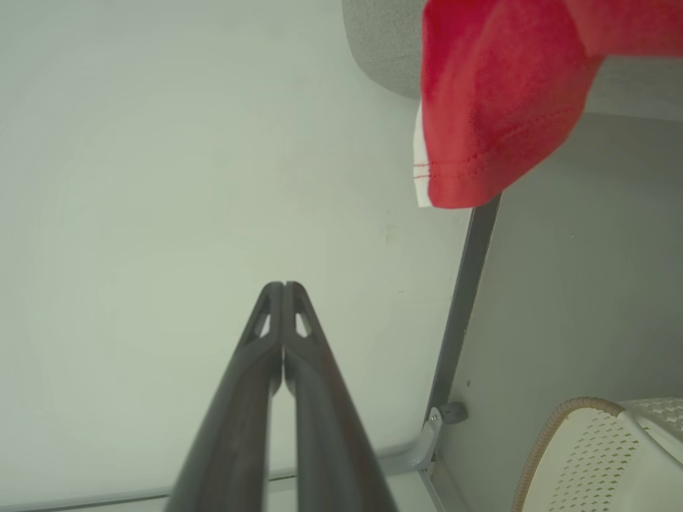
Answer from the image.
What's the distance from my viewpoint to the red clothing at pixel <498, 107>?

about 114 millimetres

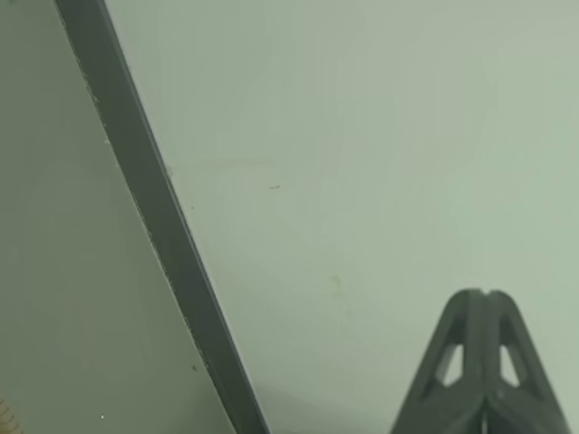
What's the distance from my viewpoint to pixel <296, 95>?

about 648 millimetres

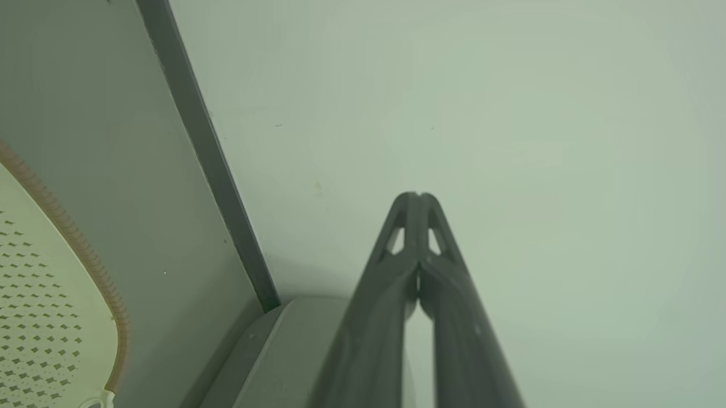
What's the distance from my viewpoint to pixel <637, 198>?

about 574 millimetres

